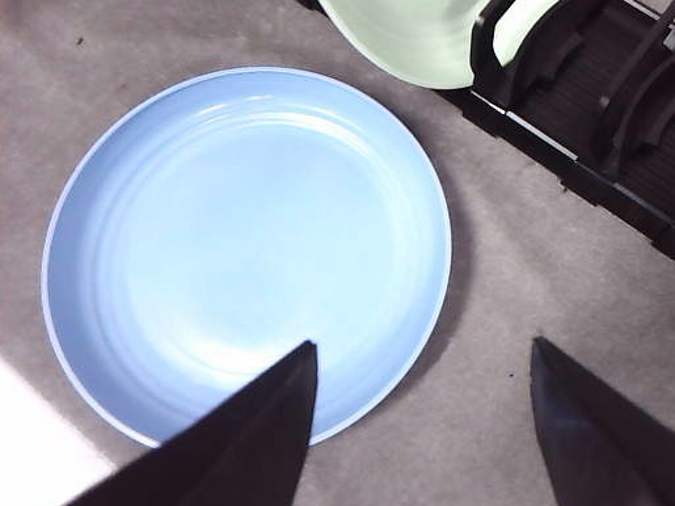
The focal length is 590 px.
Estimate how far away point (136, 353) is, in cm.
29.2
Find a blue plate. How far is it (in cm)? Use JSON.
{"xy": [260, 211], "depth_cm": 31.8}
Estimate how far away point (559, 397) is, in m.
0.098
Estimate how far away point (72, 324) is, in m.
0.287
